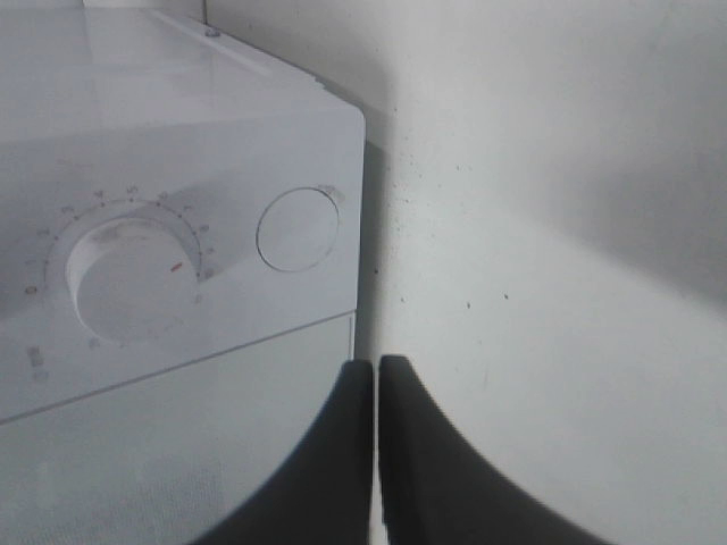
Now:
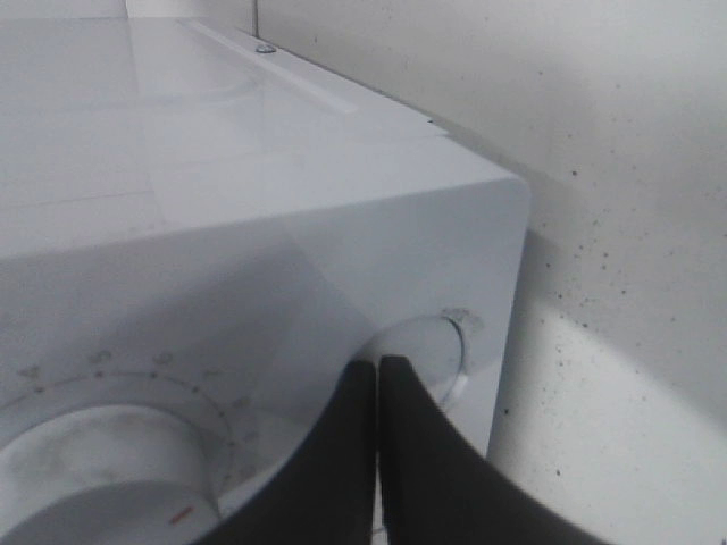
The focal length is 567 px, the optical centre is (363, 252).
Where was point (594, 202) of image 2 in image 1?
[404, 125]
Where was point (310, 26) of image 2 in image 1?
[245, 16]
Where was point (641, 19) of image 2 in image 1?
[416, 20]
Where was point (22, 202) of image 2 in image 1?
[85, 115]
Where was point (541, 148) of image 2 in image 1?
[380, 96]
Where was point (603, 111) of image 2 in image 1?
[404, 72]
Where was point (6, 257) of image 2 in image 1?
[89, 134]
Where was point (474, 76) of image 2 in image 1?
[346, 53]
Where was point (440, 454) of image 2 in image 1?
on the gripper
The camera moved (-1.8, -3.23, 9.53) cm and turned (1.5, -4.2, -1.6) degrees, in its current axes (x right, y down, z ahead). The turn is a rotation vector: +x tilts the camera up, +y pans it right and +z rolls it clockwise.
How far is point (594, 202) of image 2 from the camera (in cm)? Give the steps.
Same point in image 1: (404, 125)
Lens distortion: small
With the camera's turn undone = (404, 125) rotated by (-1.5, 4.2, 1.6) degrees = (449, 141)
Disparity in x = 449 - 594 = -145 px
Pixels from centre = 449 - 363 = 86 px
Depth = (focal length · move right - pixels from centre · move ahead) / disparity = (567 · (-1.8) - 86 · 9.53) / (-145) = (-1020.6 - 819.58) / (-145) = -1840.18 / (-145) = 12.7 cm
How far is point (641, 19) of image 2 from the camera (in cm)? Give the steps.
Same point in image 1: (416, 20)
Lens distortion: small
With the camera's turn undone = (416, 20) rotated by (-1.5, 4.2, 1.6) degrees = (464, 37)
Disparity in x = 464 - 641 = -177 px
Pixels from centre = 464 - 363 = 101 px
Depth = (focal length · move right - pixels from centre · move ahead) / disparity = (567 · (-1.8) - 101 · 9.53) / (-177) = (-1020.6 - 962.53) / (-177) = -1983.13 / (-177) = 11.2 cm
